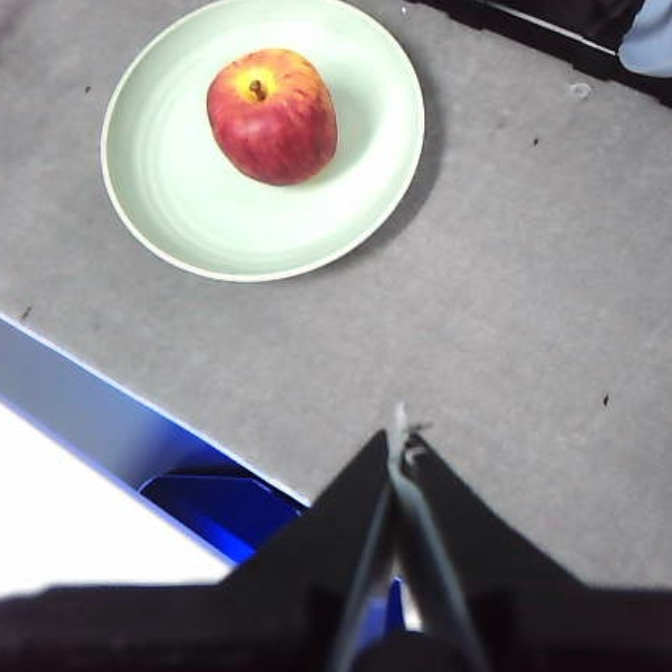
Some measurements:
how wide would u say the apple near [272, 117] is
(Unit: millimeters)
About 68 millimeters.
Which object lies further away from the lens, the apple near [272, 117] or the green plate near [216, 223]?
My answer is the green plate.
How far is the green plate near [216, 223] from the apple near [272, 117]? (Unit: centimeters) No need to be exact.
Estimated: 9 centimeters.
